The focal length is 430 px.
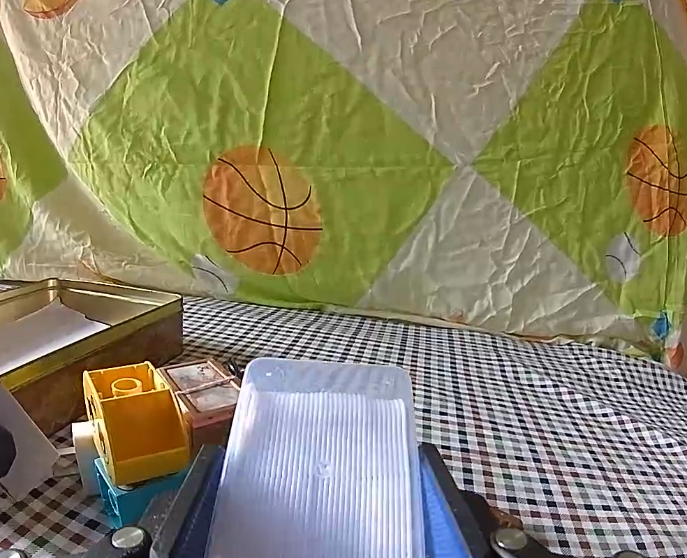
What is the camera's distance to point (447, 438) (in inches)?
11.08

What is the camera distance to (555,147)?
1.605ft

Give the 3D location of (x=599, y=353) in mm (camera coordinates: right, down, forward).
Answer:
(336, 84, 483)

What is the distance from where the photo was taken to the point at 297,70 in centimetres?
48.9

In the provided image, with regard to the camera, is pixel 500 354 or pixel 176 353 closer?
pixel 176 353

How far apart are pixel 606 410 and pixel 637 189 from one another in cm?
33.0

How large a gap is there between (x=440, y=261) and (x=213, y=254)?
28.6cm

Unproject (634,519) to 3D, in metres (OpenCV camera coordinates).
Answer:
(0.185, 0.138, 0.188)

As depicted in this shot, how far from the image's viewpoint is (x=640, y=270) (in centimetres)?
49.9

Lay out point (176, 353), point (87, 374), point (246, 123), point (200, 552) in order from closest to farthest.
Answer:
1. point (200, 552)
2. point (87, 374)
3. point (176, 353)
4. point (246, 123)

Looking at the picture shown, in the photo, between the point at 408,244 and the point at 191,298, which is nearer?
the point at 408,244

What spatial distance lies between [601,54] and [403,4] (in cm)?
28.0

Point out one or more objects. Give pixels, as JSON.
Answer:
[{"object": "clear ribbed plastic box", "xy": [315, 492]}]

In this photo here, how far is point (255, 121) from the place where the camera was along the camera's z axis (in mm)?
501

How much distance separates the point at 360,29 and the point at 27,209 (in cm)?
55.5

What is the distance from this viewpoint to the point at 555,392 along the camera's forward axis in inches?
14.90

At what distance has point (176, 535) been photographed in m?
0.069

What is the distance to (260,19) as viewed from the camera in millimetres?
478
